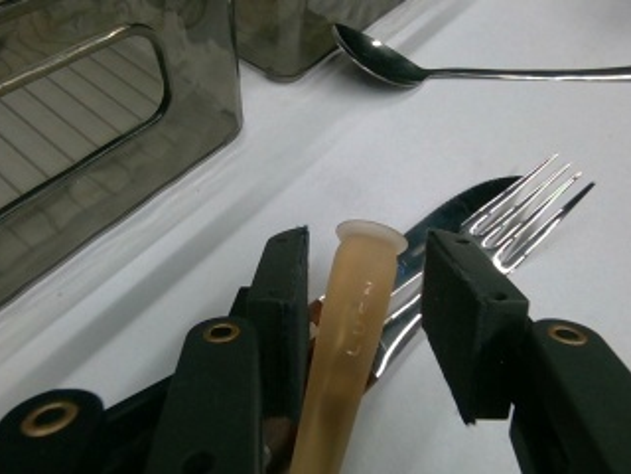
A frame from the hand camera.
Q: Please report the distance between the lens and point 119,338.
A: 130 mm
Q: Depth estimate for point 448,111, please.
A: 197 mm
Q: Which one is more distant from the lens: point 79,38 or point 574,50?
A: point 574,50
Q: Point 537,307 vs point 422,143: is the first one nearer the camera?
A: yep
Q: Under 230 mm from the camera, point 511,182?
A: yep
